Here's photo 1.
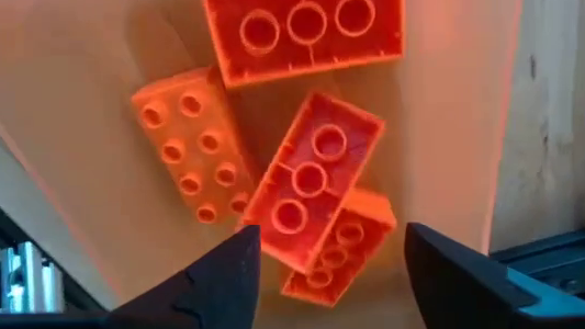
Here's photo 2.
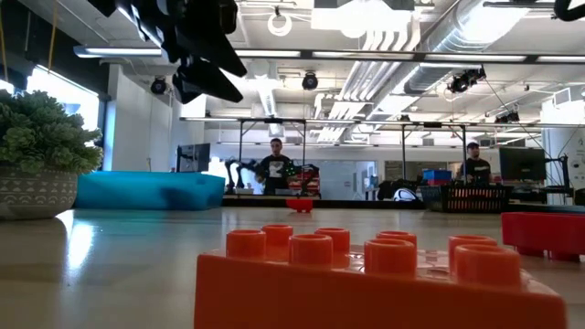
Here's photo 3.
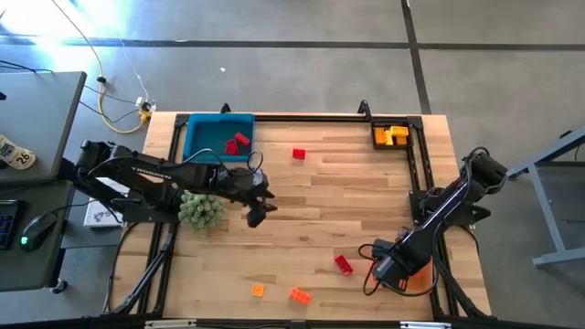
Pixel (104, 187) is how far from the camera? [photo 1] 18 cm
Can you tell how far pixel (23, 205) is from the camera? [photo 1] 19 cm
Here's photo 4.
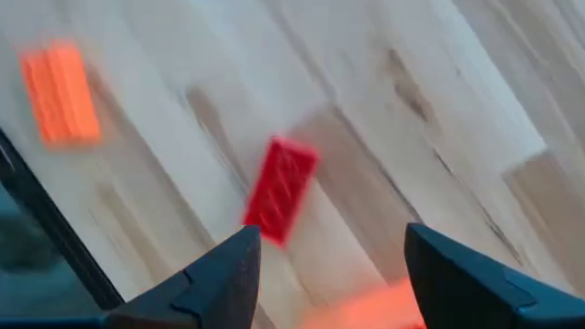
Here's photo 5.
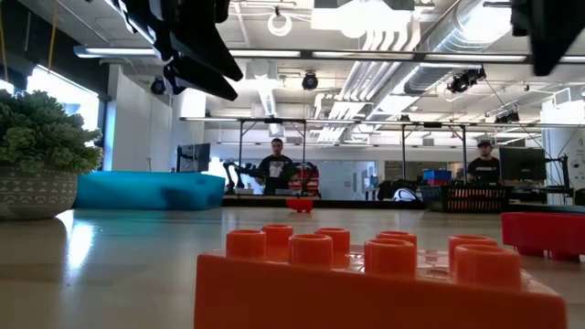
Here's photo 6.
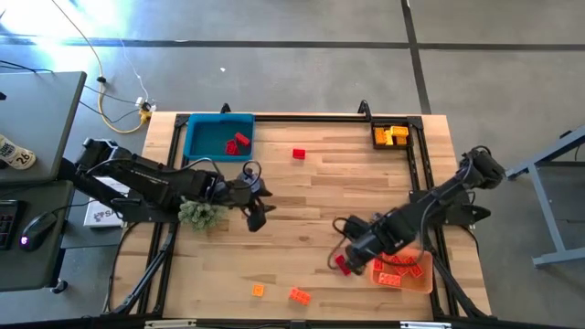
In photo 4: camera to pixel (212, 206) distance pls 26 cm
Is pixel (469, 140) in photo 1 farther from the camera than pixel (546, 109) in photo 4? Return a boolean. False
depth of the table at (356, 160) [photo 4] 24 cm
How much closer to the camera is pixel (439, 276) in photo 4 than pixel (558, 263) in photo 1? 11 cm
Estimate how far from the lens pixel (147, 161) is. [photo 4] 26 cm
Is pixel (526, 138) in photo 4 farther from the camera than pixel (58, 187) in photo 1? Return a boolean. True
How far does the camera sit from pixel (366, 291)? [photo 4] 24 cm
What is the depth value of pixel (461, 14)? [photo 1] 14 cm
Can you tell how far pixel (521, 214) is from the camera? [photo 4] 22 cm
